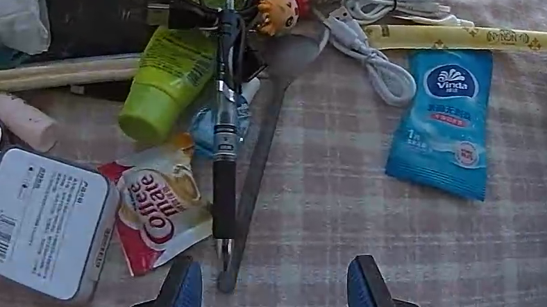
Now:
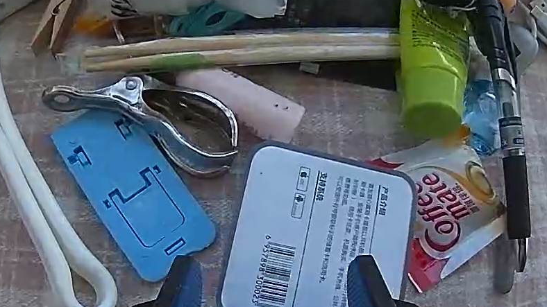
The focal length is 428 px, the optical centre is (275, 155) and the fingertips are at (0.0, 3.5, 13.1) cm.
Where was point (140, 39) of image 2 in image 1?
out of view
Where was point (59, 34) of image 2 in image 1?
out of view
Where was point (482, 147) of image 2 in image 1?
[206, 154]
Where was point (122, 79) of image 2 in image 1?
out of view
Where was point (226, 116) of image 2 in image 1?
out of view
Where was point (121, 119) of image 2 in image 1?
out of view
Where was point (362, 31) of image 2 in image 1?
[116, 57]
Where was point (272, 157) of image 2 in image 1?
[13, 156]
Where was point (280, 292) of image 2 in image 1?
[3, 250]
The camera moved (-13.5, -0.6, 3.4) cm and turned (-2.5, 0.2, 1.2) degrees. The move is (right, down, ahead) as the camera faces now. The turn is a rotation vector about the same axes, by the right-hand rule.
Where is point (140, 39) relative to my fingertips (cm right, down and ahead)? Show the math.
In image 1: out of view, so can't triangulate
Depth by eye: about 17.5 cm
Right of the camera: about -5.9 cm
Down from the camera: about -5.1 cm
From the fingertips = (right, down, depth) - fingertips = (-5.9, -5.1, 17.5) - (0.0, 3.5, 13.1) = (-5.9, -8.6, 4.4) cm
Would closing now pinch that exact spot? no
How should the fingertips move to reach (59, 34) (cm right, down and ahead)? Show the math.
In image 1: out of view, so can't triangulate
Depth by eye: about 17.7 cm
Right of the camera: about -10.1 cm
Down from the camera: about -5.7 cm
From the fingertips = (right, down, depth) - fingertips = (-10.1, -5.7, 17.7) - (0.0, 3.5, 13.1) = (-10.1, -9.2, 4.6) cm
Would closing now pinch that exact spot? no
